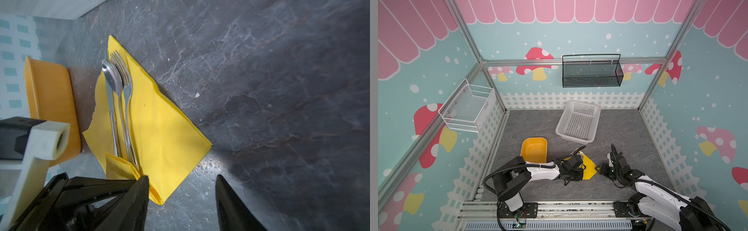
To be in line with the bright yellow paper napkin at (164, 130), the fingertips should slide 17 millimetres left.
The bright yellow paper napkin at (164, 130) lies ahead of the gripper tips, along the gripper axis, by 54 millimetres.
The gripper's vertical error to the bright yellow paper napkin at (164, 130), expressed in its own frame, is 7 millimetres up.
